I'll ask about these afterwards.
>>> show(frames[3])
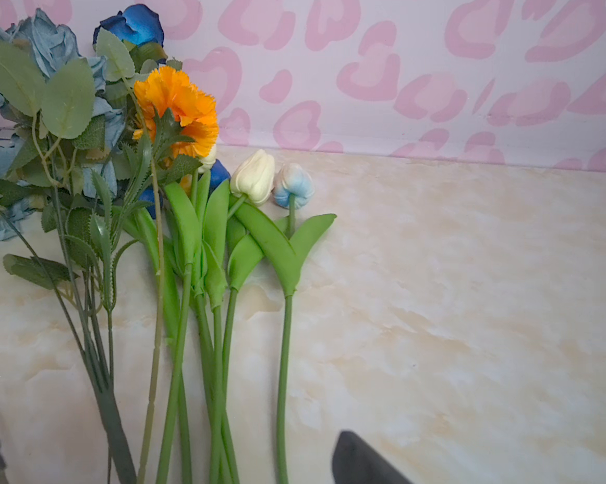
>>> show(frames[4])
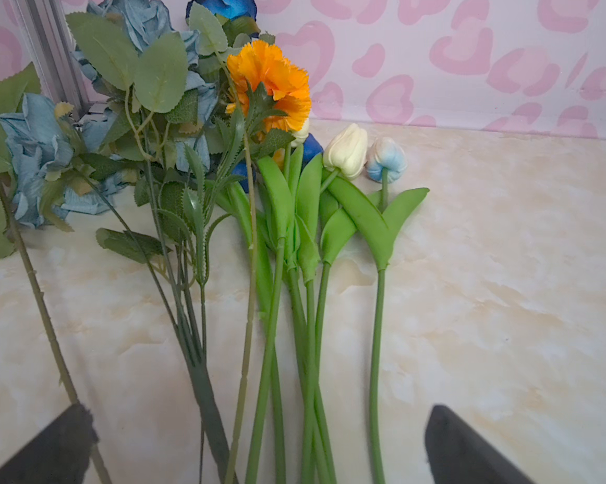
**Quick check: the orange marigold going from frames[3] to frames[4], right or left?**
right

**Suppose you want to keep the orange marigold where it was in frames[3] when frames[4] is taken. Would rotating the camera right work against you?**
no

